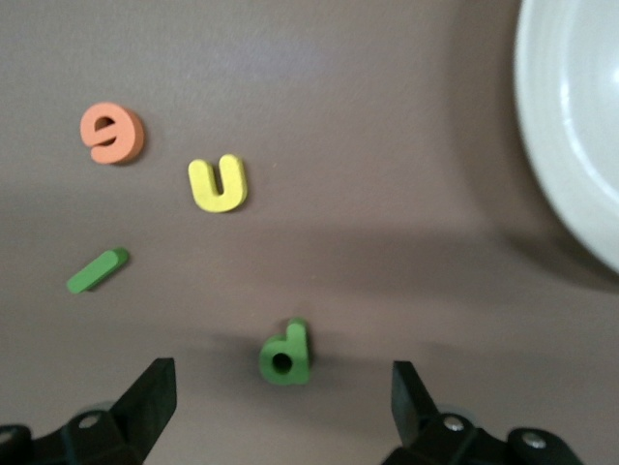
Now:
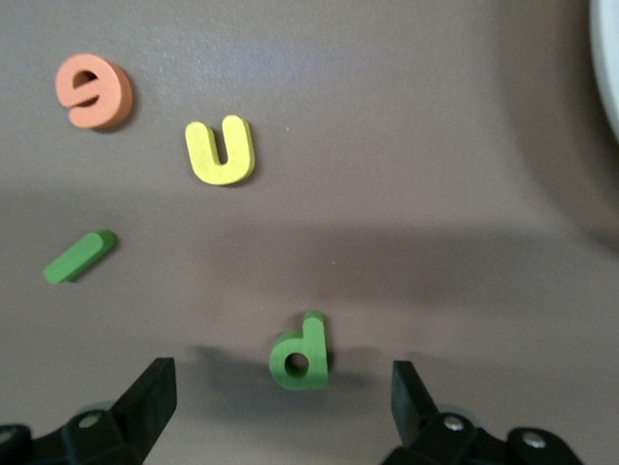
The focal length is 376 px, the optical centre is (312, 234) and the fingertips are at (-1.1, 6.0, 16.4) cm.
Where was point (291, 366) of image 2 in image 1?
[277, 364]
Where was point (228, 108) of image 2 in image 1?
[225, 147]
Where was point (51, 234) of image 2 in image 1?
[74, 251]
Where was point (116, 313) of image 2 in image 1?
[128, 318]
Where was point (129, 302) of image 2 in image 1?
[139, 309]
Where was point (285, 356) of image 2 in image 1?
[272, 355]
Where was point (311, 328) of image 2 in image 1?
[294, 332]
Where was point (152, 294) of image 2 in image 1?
[159, 302]
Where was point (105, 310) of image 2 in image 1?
[119, 315]
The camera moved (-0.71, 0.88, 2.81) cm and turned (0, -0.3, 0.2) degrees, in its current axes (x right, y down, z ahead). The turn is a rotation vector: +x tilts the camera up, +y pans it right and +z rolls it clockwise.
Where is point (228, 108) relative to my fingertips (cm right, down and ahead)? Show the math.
Same point in image 1: (225, 147)
Lens distortion: small
Without the rotation = (225, 147) rotated by (0, 0.3, -0.2) degrees = (227, 147)
Shift in y = 147 - 108 = 39 px
Pixels from centre = 147 - 234 = -87 px
Depth = (focal length · move down - pixels from centre · move ahead) / shift = (376 · 0.88 - (-87) · 2.81) / 39 = (330.88 - (-244.47)) / 39 = 575.35 / 39 = 14.8 cm
Right of the camera = (x - centre x) · depth / focal length = (228 - 312) · 14.8 / 376 = -3.3 cm
Down from the camera = (y - centre y) · depth / focal length = (108 - 234) · 14.8 / 376 = -5.0 cm
From the fingertips = (right, down, depth) - fingertips = (-3.3, -5.0, 14.8) - (-1.1, 6.0, 16.4) = (-2.2, -11.0, -1.6) cm
Would closing now pinch that exact spot? no
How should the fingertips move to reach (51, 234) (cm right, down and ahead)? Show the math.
Same point in image 1: (74, 251)
Lens distortion: small
Without the rotation = (74, 251) rotated by (0, 0.3, -0.2) degrees = (77, 252)
Shift in x = 77 - 51 = 26 px
Pixels from centre = 77 - 312 = -235 px
Depth = (focal length · move right - pixels from centre · move ahead) / shift = (376 · (-0.71) - (-235) · 2.81) / 26 = (-266.96 - (-660.35)) / 26 = 393.39 / 26 = 15.1 cm
Right of the camera = (x - centre x) · depth / focal length = (51 - 312) · 15.1 / 376 = -10.5 cm
Down from the camera = (y - centre y) · depth / focal length = (234 - 234) · 15.1 / 376 = 0.0 cm
From the fingertips = (right, down, depth) - fingertips = (-10.5, 0.0, 15.1) - (-1.1, 6.0, 16.4) = (-9.4, -6.0, -1.3) cm
Would closing now pinch that exact spot? no
